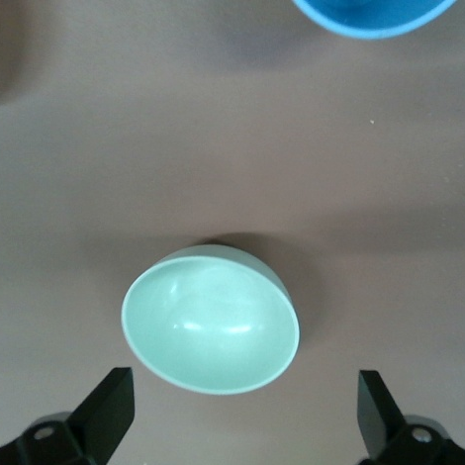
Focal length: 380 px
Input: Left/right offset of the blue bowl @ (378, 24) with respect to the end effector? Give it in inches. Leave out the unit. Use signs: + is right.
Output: +2.2
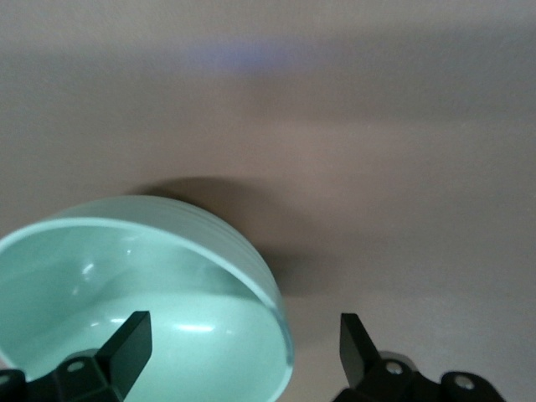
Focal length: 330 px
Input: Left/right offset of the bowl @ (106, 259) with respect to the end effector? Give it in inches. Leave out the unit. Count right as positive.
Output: -3.0
